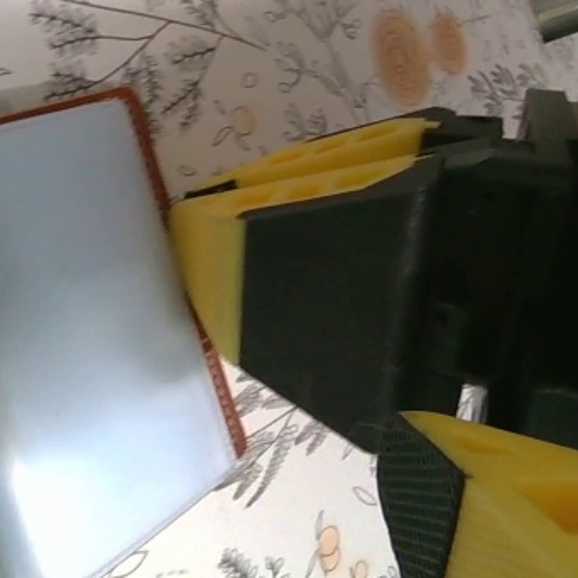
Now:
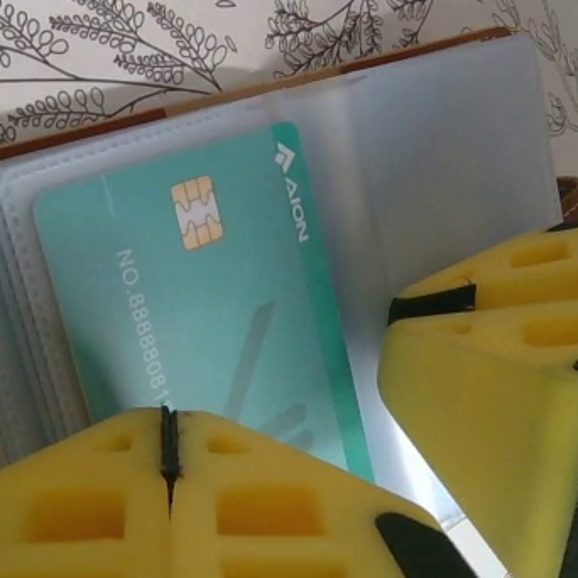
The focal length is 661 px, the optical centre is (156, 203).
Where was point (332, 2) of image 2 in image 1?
[109, 62]
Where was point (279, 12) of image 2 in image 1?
[56, 75]
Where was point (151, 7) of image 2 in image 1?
out of view
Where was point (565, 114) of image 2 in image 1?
hidden
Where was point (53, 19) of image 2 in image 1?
out of view
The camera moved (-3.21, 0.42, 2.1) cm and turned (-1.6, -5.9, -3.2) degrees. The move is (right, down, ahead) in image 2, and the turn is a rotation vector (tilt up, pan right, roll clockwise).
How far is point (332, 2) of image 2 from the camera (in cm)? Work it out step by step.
Match in image 1: (109, 62)
Lens distortion: small
Corrected for the turn = (109, 62) rotated by (1.6, 5.9, 3.2) degrees = (186, 42)
Parallax in x = 186 - 332 = -146 px
Pixels from centre = 186 - 156 = 30 px
Depth = (focal length * move right - pixels from centre * move ahead) / parallax = (661 * (-3.21) - 30 * 2.1) / (-146) = (-2121.81 - 63) / (-146) = -2184.81 / (-146) = 15.0 cm
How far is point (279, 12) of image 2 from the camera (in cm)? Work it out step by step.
Match in image 1: (56, 75)
Lens distortion: small
Corrected for the turn = (56, 75) rotated by (1.6, 5.9, 3.2) degrees = (132, 54)
Parallax in x = 132 - 279 = -147 px
Pixels from centre = 132 - 156 = -24 px
Depth = (focal length * move right - pixels from centre * move ahead) / parallax = (661 * (-3.21) - (-24) * 2.1) / (-147) = (-2121.81 - (-50.4)) / (-147) = -2071.41 / (-147) = 14.1 cm
